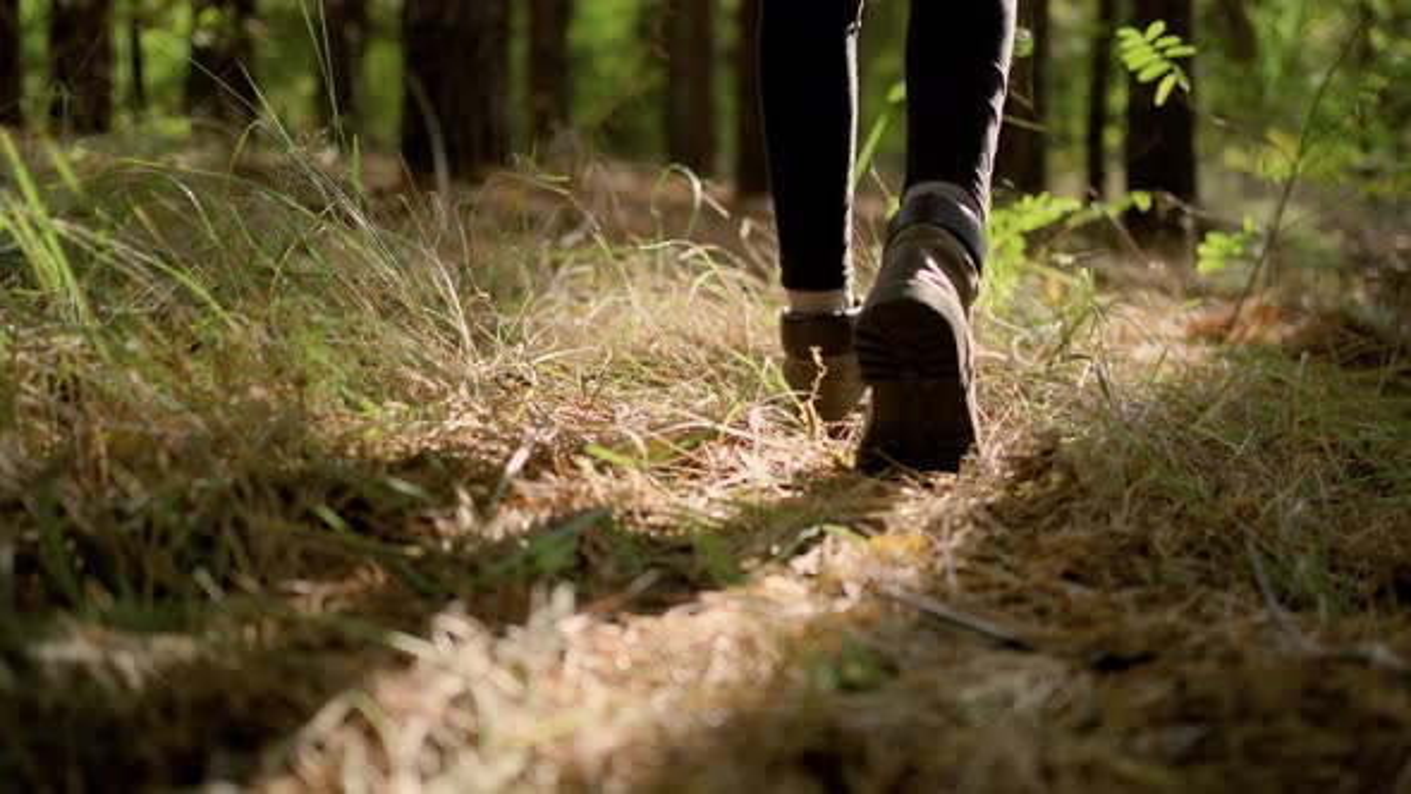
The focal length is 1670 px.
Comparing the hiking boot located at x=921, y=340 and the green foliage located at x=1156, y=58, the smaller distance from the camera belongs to the hiking boot.
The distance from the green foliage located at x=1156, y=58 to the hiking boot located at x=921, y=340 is 0.64 m.
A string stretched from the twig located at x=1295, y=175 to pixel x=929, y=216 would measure 0.64 m.
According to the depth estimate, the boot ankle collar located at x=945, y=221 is 1.39 m from the camera.
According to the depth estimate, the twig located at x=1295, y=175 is 1.83 m from the camera.
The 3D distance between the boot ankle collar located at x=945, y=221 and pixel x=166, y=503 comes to 0.66 m.
